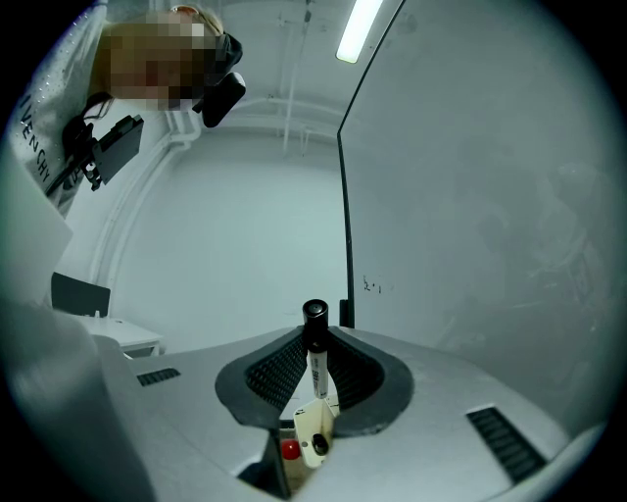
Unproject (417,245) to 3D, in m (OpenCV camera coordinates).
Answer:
(0.119, -0.006, 0.150)

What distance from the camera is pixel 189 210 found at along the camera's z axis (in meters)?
1.39

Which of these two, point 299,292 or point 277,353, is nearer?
point 277,353

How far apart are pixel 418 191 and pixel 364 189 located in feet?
0.45

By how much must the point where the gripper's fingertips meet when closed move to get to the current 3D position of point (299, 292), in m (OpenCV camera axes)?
(-0.129, 0.346, 1.265)

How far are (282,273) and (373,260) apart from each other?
49.29 inches

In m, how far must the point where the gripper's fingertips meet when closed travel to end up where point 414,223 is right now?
0.16

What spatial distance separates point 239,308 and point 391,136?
4.859 feet

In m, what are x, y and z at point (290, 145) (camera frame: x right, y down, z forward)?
(-0.363, -1.646, 2.030)

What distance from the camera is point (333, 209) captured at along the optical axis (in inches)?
69.94

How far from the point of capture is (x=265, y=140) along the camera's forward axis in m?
1.98

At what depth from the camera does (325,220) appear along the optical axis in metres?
1.70

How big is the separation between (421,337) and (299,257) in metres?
1.39

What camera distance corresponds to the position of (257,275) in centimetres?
134.3

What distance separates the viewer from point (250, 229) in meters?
1.47

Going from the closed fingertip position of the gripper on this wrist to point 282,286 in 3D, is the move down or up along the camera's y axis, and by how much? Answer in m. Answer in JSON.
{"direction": "down", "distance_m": 0.288}

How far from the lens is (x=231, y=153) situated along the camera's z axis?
5.802 ft

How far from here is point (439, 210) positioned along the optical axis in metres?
0.12

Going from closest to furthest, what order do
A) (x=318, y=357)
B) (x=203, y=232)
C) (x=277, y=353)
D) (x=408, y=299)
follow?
1. (x=277, y=353)
2. (x=318, y=357)
3. (x=408, y=299)
4. (x=203, y=232)

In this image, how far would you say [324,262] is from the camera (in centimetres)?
152.6

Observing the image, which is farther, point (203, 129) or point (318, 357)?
point (203, 129)

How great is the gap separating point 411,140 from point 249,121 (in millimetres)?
2628

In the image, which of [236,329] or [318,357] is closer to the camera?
[318,357]

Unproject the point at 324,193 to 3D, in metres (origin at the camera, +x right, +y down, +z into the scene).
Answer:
(0.143, -0.731, 1.830)

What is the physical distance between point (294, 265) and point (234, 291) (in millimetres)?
621

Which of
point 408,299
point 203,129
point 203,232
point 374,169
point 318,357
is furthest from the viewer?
point 203,129

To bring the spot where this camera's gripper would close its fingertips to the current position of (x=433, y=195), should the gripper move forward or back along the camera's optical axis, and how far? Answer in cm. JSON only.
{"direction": "forward", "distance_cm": 2.5}
